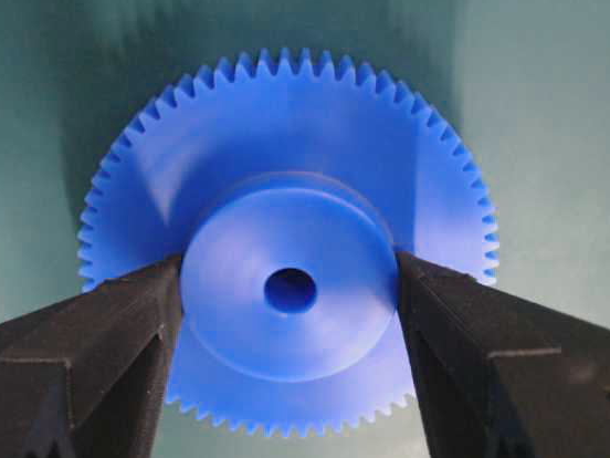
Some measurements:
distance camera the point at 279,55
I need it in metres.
about 0.167 m
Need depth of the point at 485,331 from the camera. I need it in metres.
about 0.108 m
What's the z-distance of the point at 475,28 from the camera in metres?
about 0.165 m
